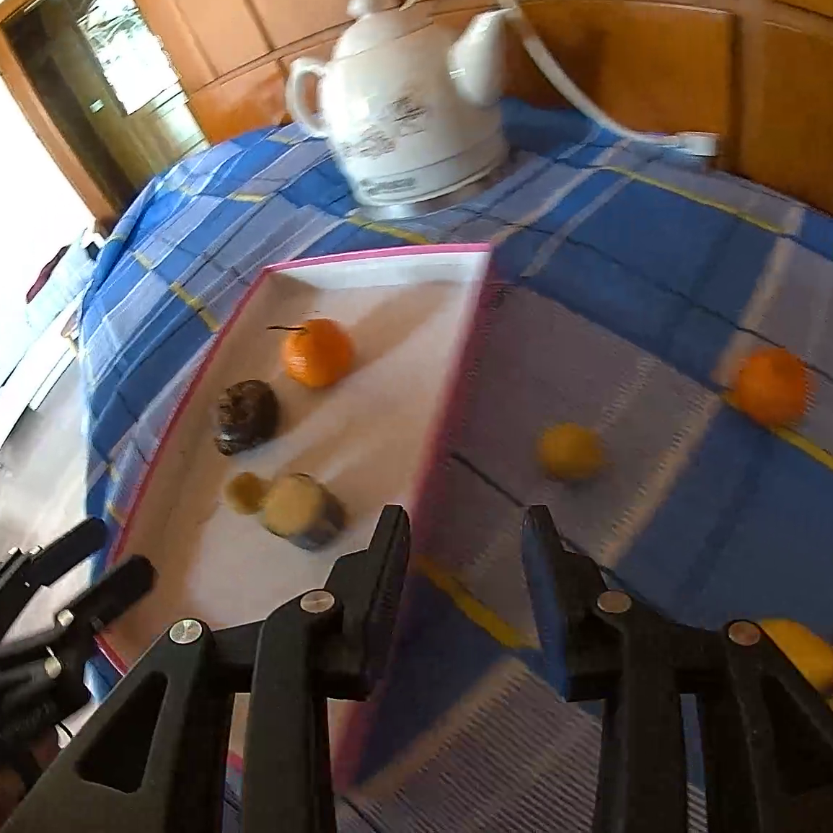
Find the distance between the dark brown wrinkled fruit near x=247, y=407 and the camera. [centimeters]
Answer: 23.9cm
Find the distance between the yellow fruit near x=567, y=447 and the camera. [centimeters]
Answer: 18.5cm
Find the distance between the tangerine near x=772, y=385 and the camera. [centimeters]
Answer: 16.5cm
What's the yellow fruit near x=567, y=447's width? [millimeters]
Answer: 28mm
